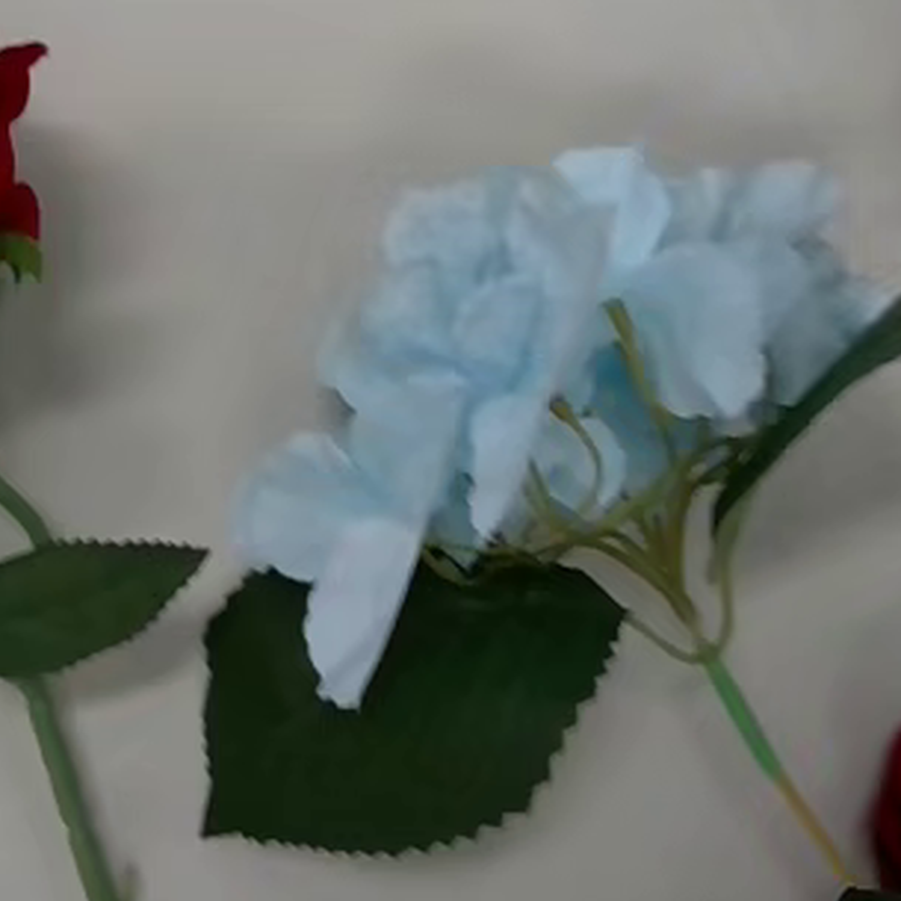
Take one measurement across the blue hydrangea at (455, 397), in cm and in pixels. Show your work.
Physical span ≈ 15.0 cm
Endpoints: (239, 547), (796, 162)
Apparent span = √((796 - 239)² + (547 - 162)²) = 677 px
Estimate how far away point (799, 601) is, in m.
0.311
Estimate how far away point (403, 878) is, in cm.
27.1
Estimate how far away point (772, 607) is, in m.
0.308
